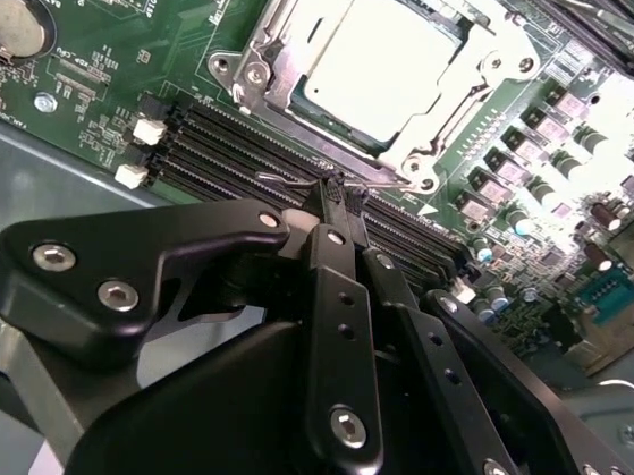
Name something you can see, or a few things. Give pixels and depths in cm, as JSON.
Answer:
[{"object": "green motherboard", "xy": [108, 85], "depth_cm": 16.2}, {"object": "cpu cover", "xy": [246, 70], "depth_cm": 15.4}, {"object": "coin battery", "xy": [16, 23], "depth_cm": 14.3}]

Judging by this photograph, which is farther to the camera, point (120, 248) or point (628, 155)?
point (628, 155)

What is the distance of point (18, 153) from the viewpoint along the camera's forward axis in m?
0.166

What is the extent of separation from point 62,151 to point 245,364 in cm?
14.6

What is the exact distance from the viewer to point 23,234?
0.072m

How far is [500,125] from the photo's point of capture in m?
0.175

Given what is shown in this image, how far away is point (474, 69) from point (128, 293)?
0.140 m

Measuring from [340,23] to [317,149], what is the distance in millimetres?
48

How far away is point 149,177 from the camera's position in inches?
6.67

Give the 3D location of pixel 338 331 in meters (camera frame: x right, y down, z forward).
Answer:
(0.004, 0.018, 0.085)

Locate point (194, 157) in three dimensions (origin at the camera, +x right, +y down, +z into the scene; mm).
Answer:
(-48, -32, 175)

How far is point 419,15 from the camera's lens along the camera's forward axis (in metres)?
0.145

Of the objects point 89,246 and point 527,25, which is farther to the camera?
point 527,25

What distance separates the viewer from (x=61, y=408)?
6.4cm

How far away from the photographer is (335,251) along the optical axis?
117mm

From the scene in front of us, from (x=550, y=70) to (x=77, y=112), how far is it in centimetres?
17.7

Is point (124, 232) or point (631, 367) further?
point (631, 367)

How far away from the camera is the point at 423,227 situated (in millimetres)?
199
